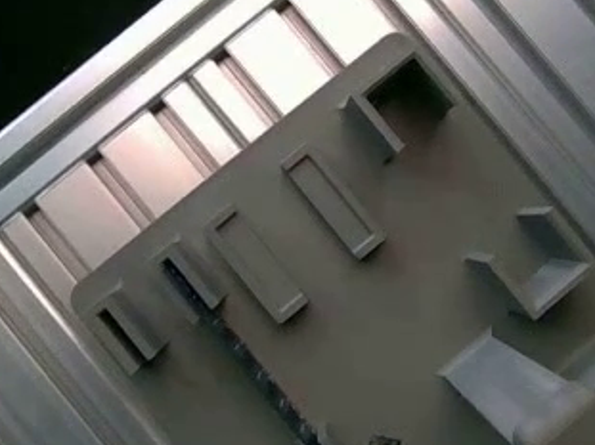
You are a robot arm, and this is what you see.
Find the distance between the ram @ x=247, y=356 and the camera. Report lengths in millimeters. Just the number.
361

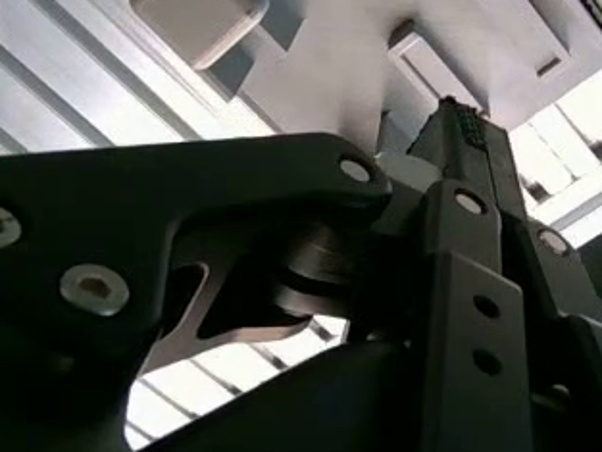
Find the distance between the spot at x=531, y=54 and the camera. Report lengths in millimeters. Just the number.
338

